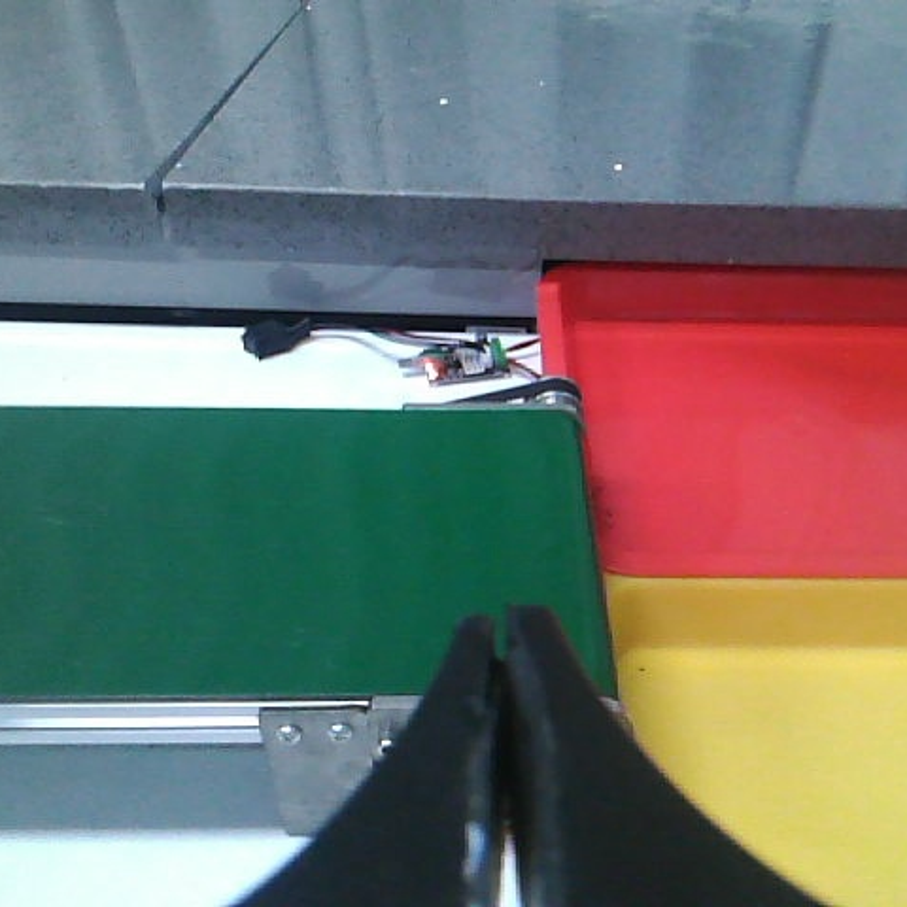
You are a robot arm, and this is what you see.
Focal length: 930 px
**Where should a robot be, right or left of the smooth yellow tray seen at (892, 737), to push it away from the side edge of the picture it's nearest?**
right

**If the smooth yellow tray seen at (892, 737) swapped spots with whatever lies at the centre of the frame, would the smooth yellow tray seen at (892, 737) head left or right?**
left

